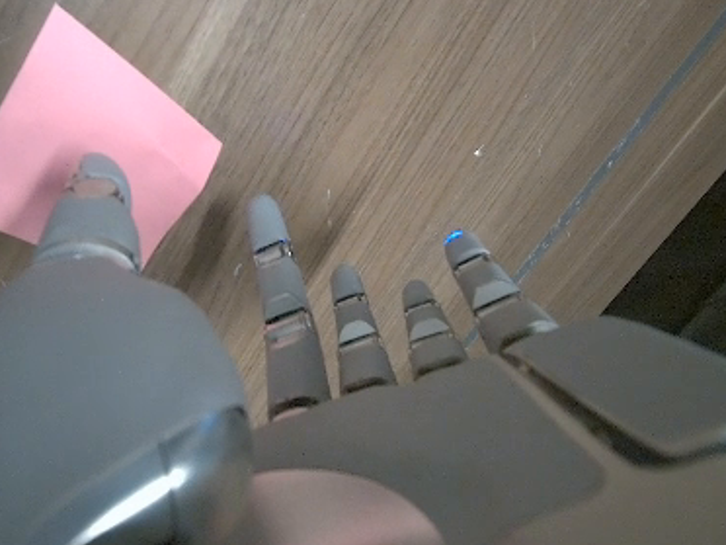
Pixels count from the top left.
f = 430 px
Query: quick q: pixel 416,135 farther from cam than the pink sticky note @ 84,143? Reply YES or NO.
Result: YES
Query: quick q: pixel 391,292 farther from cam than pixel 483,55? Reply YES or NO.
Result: YES
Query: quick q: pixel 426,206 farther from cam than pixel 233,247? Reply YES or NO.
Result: YES
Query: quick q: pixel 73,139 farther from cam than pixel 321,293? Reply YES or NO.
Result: NO
